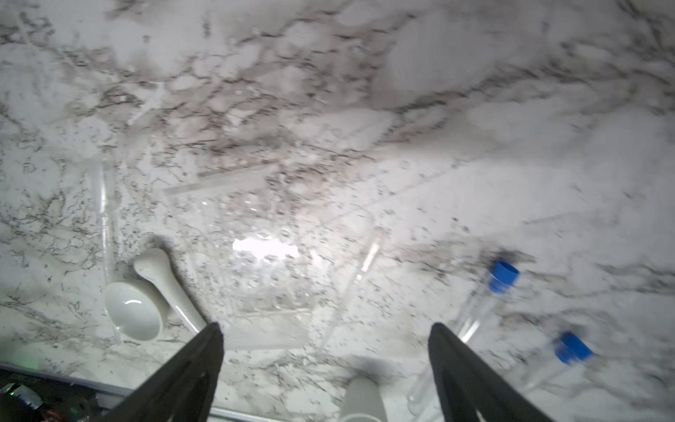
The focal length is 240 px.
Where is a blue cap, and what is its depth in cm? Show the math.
Pixel: (505, 273)
Opposite edges: (494, 292), (510, 264)
Size in the image = √((510 - 494)² + (292 - 264)²) = 32 px
Physical size ≈ 2.2 cm
Depth = focal length · physical size / size in the image = 240 · 2.2 / 32 = 16.5 cm
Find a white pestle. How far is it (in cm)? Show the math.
Pixel: (151, 262)
Opposite edges: (142, 253), (201, 315)
Size in the image = √((201 - 142)² + (315 - 253)²) = 86 px
Physical size ≈ 7.8 cm
Depth = focal length · physical size / size in the image = 240 · 7.8 / 86 = 21.8 cm
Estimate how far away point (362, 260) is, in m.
0.196
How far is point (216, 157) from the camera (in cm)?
19.0
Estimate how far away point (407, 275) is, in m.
0.194
